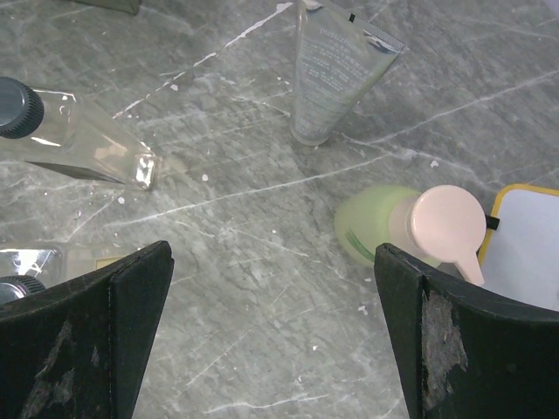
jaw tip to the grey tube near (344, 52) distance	15.4 cm
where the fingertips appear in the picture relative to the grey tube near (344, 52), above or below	below
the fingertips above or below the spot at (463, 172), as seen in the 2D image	below
